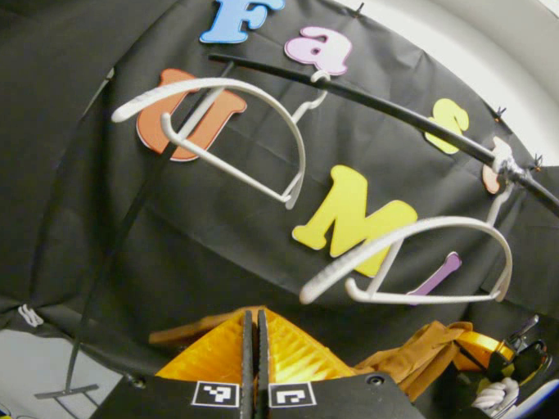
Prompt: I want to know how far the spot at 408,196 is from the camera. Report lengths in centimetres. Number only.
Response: 73.0

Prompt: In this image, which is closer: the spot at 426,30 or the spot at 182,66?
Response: spot at 182,66

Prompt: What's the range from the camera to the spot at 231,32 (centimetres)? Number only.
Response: 66.3

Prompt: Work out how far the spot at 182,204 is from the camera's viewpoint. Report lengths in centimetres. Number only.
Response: 66.5

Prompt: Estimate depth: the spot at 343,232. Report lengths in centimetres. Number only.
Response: 70.4

